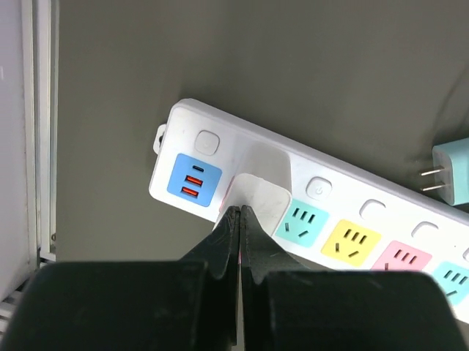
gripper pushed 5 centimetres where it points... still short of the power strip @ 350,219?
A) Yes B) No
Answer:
B) No
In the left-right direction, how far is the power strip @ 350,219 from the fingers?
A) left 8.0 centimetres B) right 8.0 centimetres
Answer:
B) right 8.0 centimetres
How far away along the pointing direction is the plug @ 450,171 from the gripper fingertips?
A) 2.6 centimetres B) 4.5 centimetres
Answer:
B) 4.5 centimetres
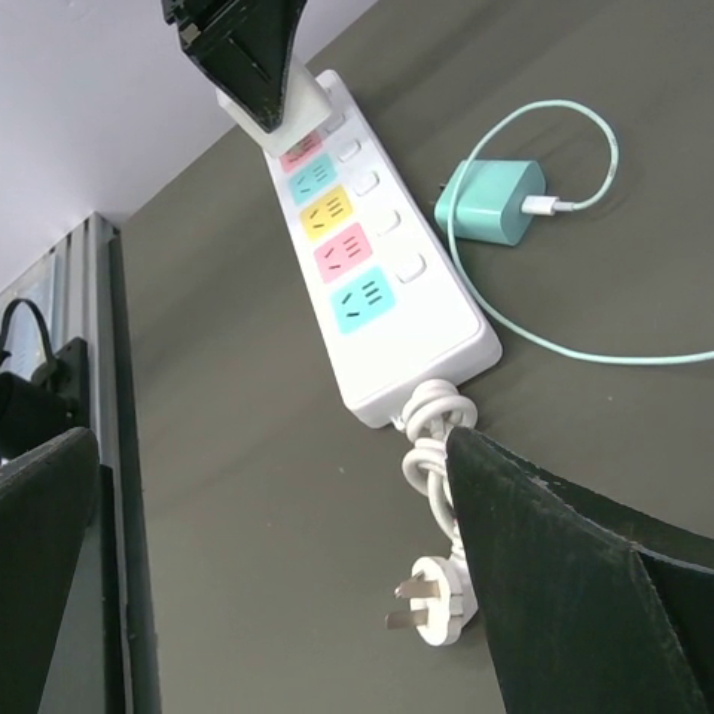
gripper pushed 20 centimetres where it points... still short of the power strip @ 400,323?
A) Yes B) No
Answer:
B) No
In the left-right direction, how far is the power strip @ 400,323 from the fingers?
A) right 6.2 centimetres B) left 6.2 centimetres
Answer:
A) right 6.2 centimetres
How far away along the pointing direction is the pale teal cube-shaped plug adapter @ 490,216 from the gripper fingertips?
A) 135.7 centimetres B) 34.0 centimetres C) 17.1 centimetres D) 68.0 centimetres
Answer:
C) 17.1 centimetres
